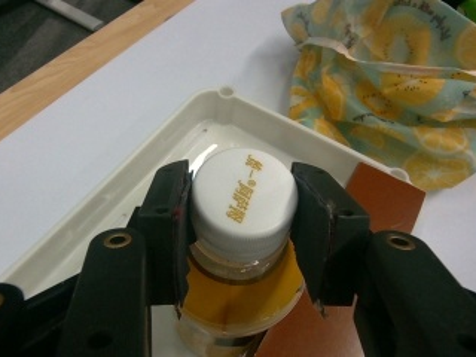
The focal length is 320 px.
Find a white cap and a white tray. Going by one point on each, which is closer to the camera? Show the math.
White cap: at (243, 183), depth ~ 9.4 cm
White tray: at (219, 122), depth ~ 32.4 cm
Depths: 9.4 < 32.4
Answer: white cap
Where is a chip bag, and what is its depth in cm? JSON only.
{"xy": [408, 87], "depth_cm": 24.4}
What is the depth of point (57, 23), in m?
1.52
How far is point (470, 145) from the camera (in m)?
0.26
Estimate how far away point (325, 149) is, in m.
0.28
